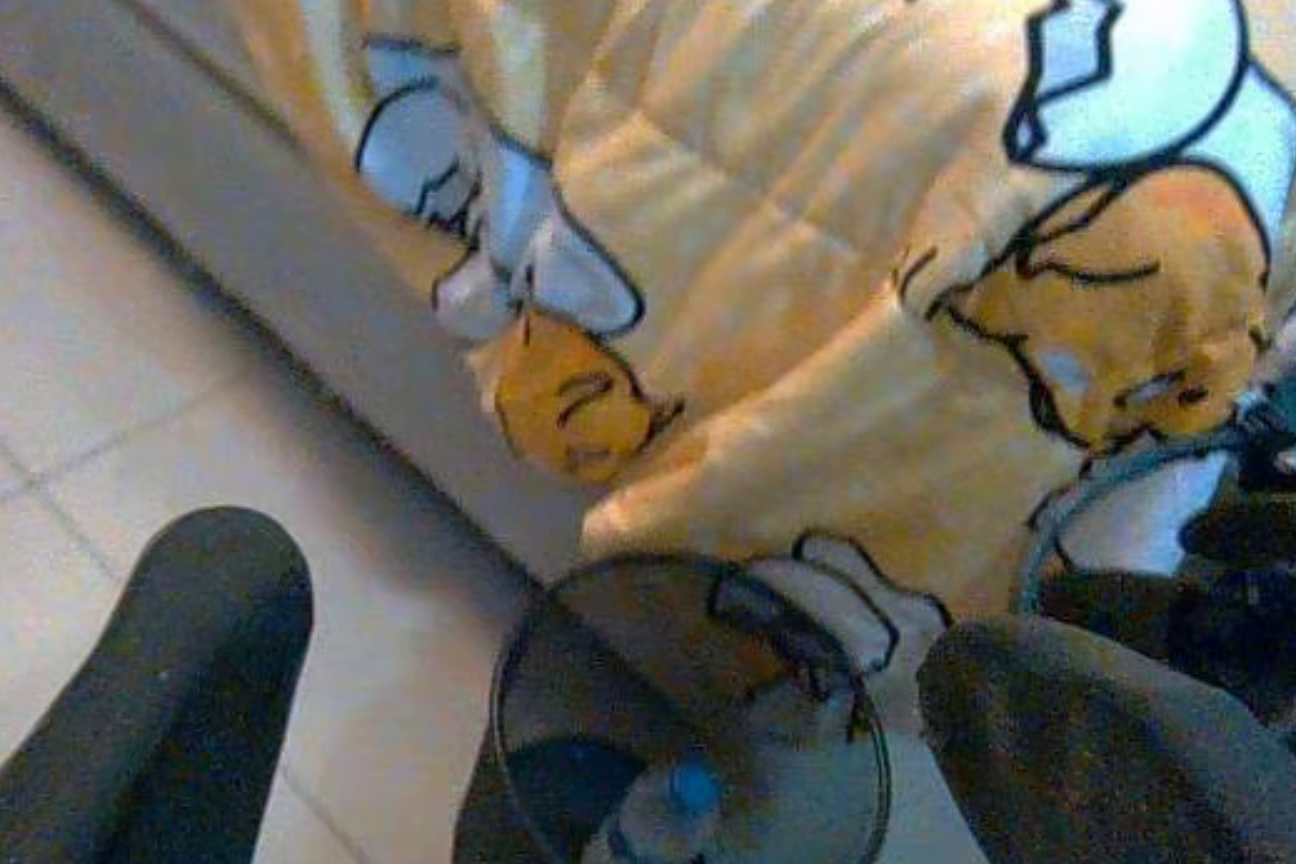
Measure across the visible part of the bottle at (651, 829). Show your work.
True span ≈ 5.7 cm
Edges: (620, 805), (691, 860)
Span in the image = √((691 - 620)² + (860 - 805)²) = 90 px
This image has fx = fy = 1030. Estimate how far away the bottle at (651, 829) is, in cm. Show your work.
Depth = focal length × true span / span in the image = 1030 × 5.7 / 90 = 65.2 cm
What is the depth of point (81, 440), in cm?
92.2
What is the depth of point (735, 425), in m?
0.547
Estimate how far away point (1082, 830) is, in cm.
8.0
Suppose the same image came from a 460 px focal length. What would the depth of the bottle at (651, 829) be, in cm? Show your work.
Depth = focal length × true span / span in the image = 460 × 5.7 / 90 = 29.1 cm
